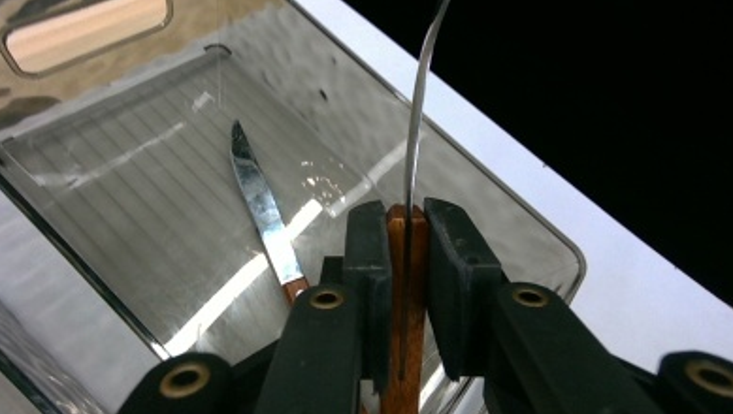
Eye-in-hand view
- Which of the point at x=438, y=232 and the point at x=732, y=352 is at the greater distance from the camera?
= point at x=732, y=352
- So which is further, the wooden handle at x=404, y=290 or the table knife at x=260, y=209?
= table knife
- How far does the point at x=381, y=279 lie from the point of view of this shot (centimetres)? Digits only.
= 7.4
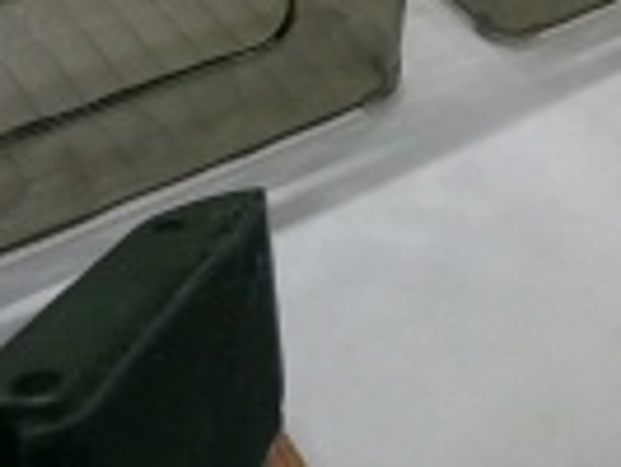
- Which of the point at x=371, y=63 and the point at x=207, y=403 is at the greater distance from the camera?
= point at x=371, y=63
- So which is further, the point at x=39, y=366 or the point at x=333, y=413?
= point at x=333, y=413
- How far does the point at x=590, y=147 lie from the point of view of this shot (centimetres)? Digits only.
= 25.0
